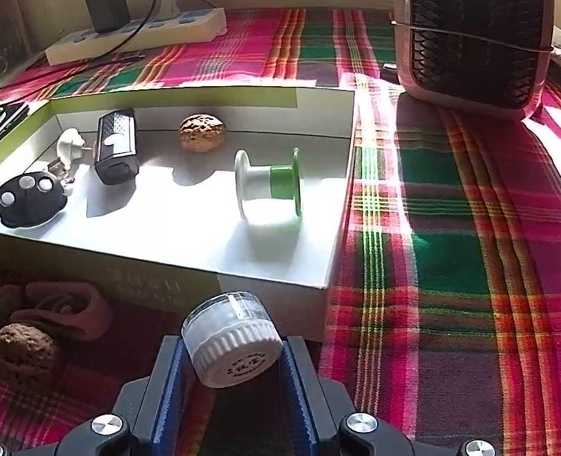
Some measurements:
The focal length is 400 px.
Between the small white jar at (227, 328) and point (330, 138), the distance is 17.1 centimeters.
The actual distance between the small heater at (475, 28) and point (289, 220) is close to 18.6 centimeters.
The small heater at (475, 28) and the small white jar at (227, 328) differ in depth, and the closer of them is the small white jar.
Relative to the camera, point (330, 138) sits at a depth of 25.0 centimeters.
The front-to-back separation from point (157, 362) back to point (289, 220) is 10.4 centimeters.
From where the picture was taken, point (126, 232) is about 20.4 centimeters away.
